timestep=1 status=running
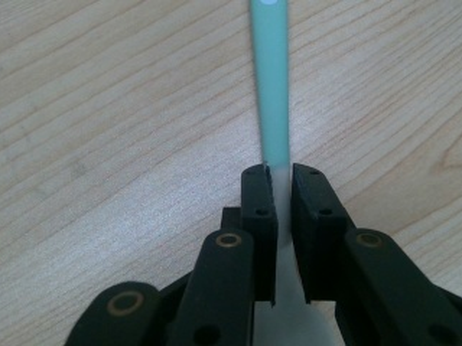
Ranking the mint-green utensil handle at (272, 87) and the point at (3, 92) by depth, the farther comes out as the point at (3, 92).
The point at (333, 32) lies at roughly 12.4 cm from the camera.
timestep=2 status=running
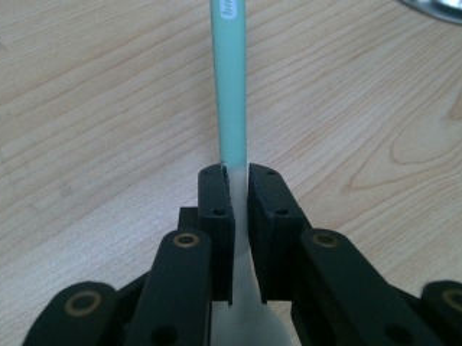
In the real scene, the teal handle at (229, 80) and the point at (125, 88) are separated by 8.7 cm, point to point.
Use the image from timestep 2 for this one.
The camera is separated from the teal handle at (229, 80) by 9.6 cm.
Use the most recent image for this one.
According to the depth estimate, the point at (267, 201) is 8.4 cm from the camera.
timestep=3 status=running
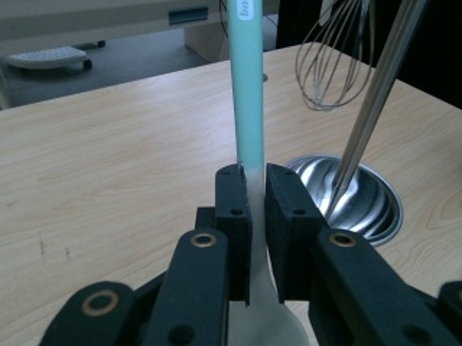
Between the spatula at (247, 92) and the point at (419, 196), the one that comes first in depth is the spatula at (247, 92).
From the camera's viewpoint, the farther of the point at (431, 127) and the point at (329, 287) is the point at (431, 127).
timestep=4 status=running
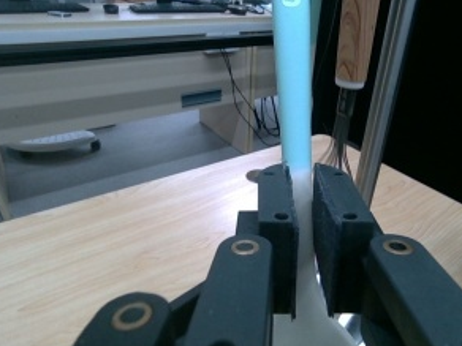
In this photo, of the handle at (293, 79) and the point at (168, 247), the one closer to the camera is the handle at (293, 79).
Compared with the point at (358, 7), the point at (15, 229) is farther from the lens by 33.4 cm.
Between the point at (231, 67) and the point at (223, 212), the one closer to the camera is the point at (223, 212).
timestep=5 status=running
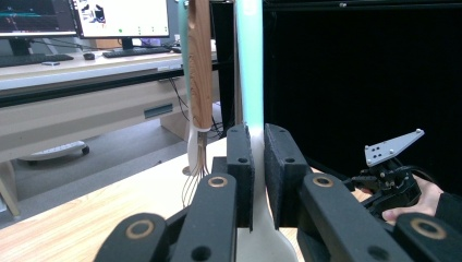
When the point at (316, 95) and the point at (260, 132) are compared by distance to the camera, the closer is the point at (260, 132).
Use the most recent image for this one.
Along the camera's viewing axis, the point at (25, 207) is 130.7 cm out.
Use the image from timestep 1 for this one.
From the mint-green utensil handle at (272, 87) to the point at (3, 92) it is 10.6 cm.
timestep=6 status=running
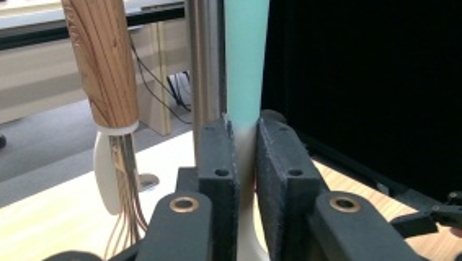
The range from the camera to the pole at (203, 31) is 16.1 cm.
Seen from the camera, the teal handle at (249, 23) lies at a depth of 9.1 cm.
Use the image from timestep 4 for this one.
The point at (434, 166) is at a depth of 103.7 cm.
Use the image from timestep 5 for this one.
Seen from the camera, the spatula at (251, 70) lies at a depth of 9.7 cm.
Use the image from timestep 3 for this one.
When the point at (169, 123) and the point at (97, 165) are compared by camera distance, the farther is the point at (169, 123).
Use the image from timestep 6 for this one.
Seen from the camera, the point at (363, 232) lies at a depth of 6.4 cm.
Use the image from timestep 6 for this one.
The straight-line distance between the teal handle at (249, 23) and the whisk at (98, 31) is 5.1 cm.
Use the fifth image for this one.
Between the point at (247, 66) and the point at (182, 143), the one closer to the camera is the point at (247, 66).
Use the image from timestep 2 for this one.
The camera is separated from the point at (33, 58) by 16.1 cm.
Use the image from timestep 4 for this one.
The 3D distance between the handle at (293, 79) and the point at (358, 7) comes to 11.9 cm.
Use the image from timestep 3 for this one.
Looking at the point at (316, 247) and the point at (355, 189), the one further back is the point at (355, 189).
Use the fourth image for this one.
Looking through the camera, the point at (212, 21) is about 148.8 cm away.
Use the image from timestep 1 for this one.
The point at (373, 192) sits 11.2 cm from the camera.
